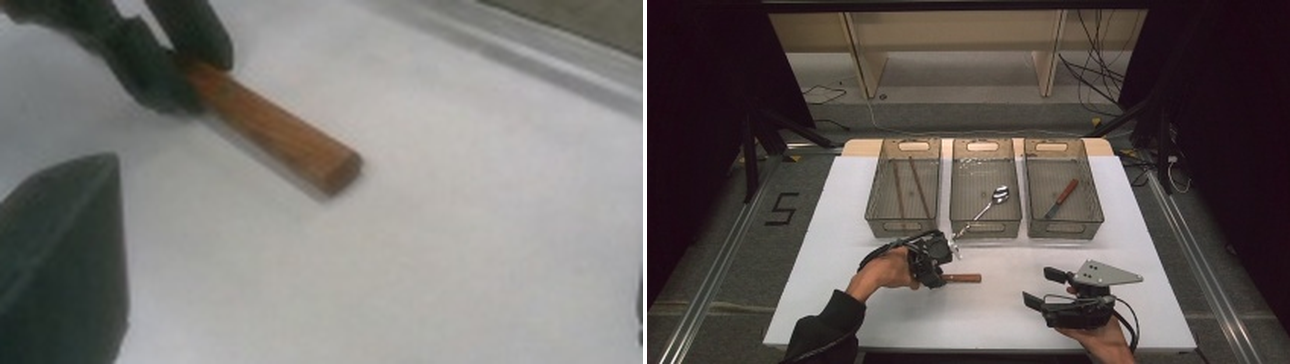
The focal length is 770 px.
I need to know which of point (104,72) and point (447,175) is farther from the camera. Point (104,72).
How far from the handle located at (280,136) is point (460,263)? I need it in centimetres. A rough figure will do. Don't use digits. Eight centimetres.
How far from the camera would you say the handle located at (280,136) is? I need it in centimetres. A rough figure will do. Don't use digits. Twenty-six centimetres.
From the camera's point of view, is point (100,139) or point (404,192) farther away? Point (100,139).
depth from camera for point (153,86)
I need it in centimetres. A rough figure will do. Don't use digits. Twenty-eight centimetres.
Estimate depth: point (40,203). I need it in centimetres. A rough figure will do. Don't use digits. Eight centimetres.
